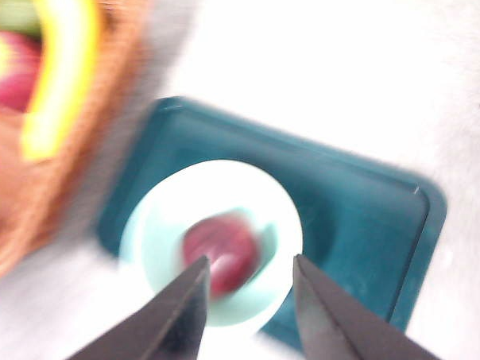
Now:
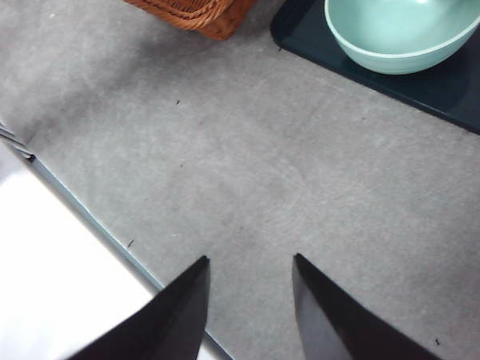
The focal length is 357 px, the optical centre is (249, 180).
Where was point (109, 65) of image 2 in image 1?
out of view
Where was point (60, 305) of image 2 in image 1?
out of view
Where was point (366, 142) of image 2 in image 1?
out of view
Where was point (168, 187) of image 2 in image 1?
out of view
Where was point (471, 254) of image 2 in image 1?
out of view
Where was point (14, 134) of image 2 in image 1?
out of view
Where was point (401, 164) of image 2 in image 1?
out of view
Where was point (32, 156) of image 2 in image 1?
out of view
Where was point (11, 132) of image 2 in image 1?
out of view
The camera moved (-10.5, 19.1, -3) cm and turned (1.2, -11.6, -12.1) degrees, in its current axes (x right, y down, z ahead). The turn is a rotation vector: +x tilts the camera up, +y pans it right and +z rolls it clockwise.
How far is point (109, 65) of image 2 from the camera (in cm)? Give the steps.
Same point in image 1: out of view, so can't triangulate
Depth by eye ≈ 45.0 cm
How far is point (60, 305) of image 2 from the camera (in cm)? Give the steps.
Same point in image 1: out of view, so can't triangulate
Depth by eye ≈ 35.9 cm
